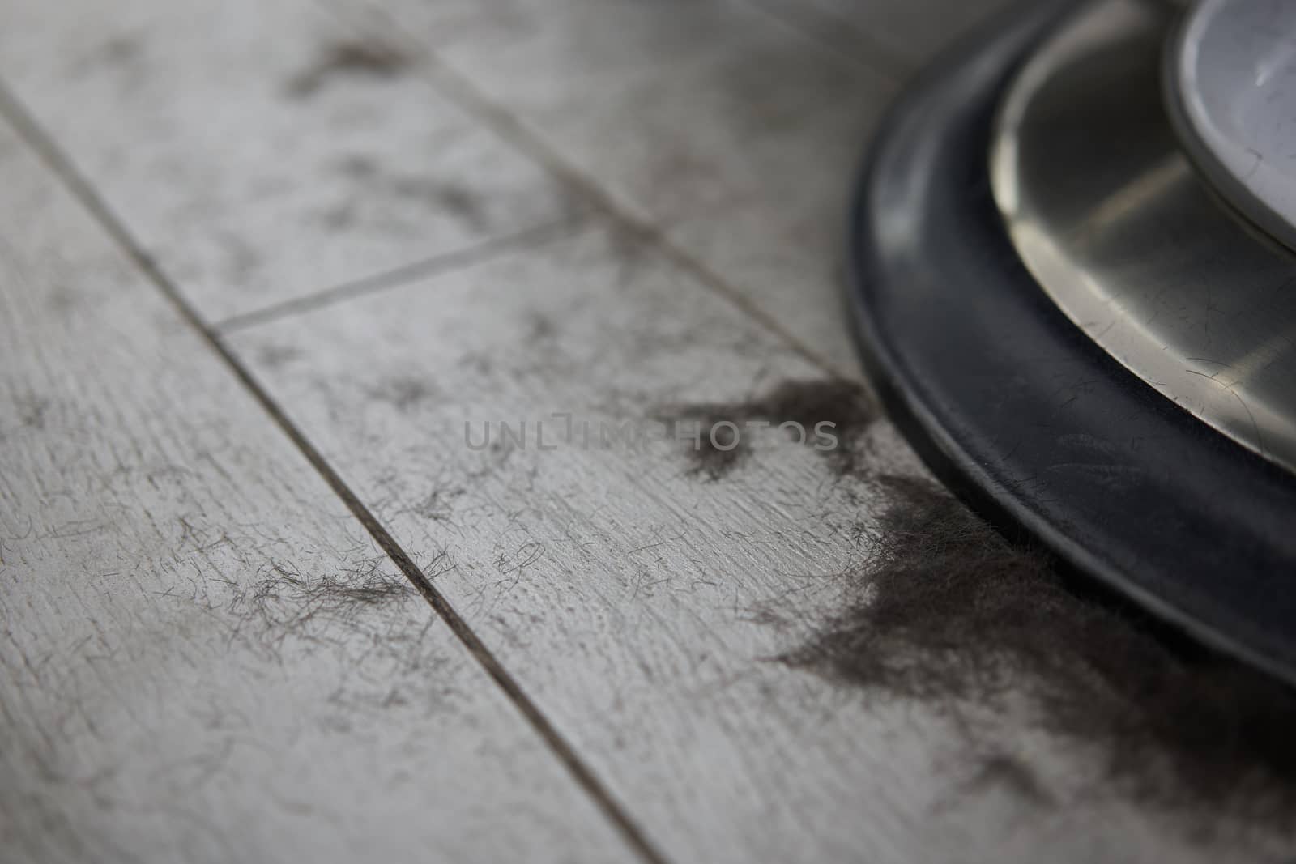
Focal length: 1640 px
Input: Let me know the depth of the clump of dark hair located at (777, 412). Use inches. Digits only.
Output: 23.9
